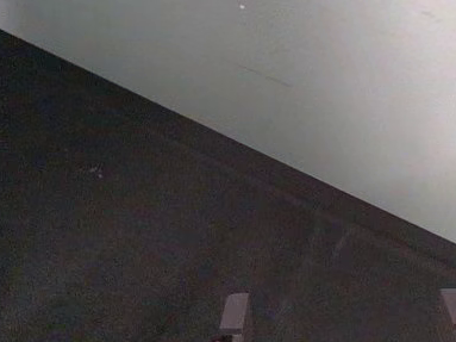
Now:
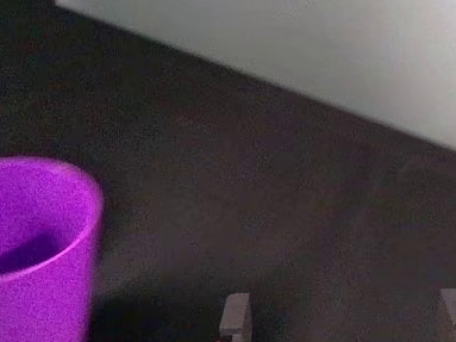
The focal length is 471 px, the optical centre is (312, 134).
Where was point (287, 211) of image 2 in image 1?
[196, 296]
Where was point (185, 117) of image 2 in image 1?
[94, 168]
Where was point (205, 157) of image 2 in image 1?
[108, 222]
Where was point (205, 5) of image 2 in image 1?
[152, 29]
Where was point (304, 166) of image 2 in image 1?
[225, 236]
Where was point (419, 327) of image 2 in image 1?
out of view
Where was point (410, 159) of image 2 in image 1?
[346, 230]
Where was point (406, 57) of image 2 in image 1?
[358, 104]
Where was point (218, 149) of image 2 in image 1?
[127, 211]
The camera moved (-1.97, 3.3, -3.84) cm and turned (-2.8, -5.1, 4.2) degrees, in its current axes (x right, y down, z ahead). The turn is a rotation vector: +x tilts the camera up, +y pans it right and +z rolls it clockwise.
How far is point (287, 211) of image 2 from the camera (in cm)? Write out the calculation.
In image 1: (196, 296)
Lens distortion: small
With the camera's turn undone = (196, 296) rotated by (2.8, 5.1, -4.2) degrees = (252, 275)
Disparity in y = 275 - 211 = 64 px
Pixels from centre = 275 - 134 = 141 px
Depth = (focal length * move down - pixels from centre * move ahead) / disparity = (471 * 3.3 - 141 * (-3.84)) / 64 = (1554.3 - (-541.44)) / 64 = 2095.74 / 64 = 32.7 cm
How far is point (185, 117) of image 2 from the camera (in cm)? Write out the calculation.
In image 1: (94, 168)
Lens distortion: small
With the camera's turn undone = (94, 168) rotated by (2.8, 5.1, -4.2) degrees = (146, 158)
Disparity in y = 158 - 117 = 41 px
Pixels from centre = 158 - 134 = 24 px
Depth = (focal length * move down - pixels from centre * move ahead) / disparity = (471 * 3.3 - 24 * (-3.84)) / 41 = (1554.3 - (-92.16)) / 41 = 1646.46 / 41 = 40.2 cm
